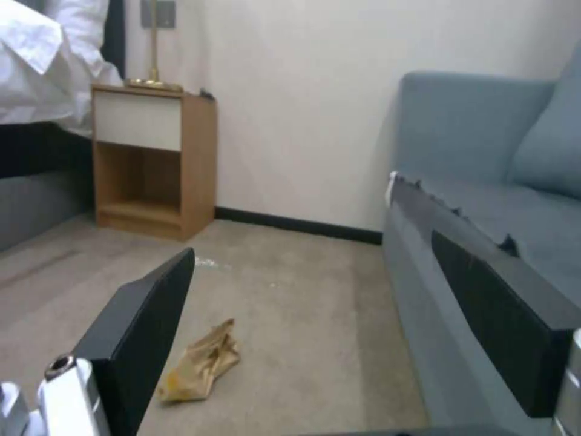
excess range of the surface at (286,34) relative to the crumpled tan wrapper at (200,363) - 75.1 centimetres
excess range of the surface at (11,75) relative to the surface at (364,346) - 13.3 centimetres
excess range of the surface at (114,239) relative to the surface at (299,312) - 31.6 centimetres
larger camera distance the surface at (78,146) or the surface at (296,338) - The surface at (78,146)
